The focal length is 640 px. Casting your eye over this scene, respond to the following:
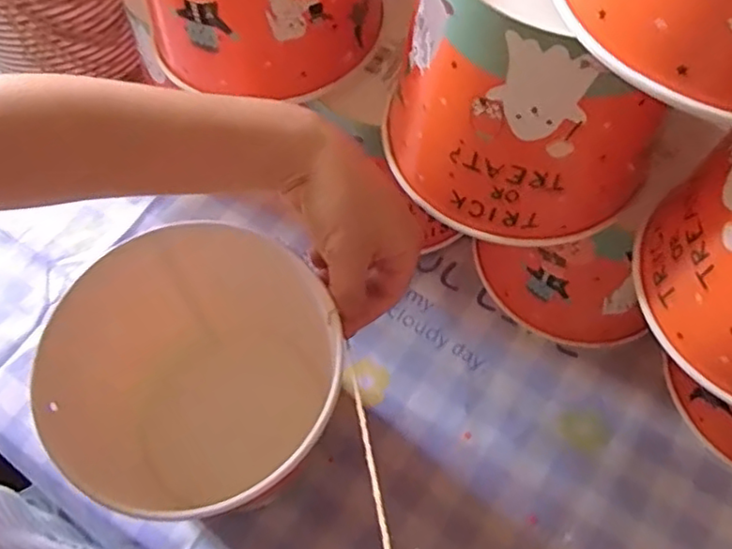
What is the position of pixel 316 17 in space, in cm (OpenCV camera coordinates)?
(-2.9, -14.9, 37.2)

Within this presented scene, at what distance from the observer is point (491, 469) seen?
0.44 metres

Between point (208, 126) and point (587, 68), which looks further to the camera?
point (208, 126)

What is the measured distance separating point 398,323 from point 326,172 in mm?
193

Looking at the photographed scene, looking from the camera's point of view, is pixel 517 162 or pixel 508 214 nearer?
pixel 517 162

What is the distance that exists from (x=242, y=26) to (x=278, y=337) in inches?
7.56

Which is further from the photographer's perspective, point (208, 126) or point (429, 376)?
point (429, 376)

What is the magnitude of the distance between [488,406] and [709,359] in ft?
0.57

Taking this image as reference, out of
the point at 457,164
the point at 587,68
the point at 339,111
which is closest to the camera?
the point at 587,68

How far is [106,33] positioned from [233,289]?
0.29 meters

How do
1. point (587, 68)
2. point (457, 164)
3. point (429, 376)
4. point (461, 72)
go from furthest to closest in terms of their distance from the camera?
point (429, 376)
point (457, 164)
point (461, 72)
point (587, 68)

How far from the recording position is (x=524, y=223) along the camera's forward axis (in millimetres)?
349

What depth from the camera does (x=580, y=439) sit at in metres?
0.45

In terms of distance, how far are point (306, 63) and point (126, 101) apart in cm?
12.6

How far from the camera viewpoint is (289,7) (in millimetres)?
359

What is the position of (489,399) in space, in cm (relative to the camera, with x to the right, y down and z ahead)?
(8.9, 9.0, 46.2)

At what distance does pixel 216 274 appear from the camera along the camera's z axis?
15.71 inches

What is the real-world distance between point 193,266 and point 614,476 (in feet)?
1.03

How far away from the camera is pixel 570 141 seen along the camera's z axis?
29.6 cm

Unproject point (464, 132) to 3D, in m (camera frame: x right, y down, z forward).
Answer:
(0.048, -0.069, 0.312)

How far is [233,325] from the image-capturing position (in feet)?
1.35

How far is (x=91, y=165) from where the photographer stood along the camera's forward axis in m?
0.31

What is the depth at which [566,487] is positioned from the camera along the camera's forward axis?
432mm
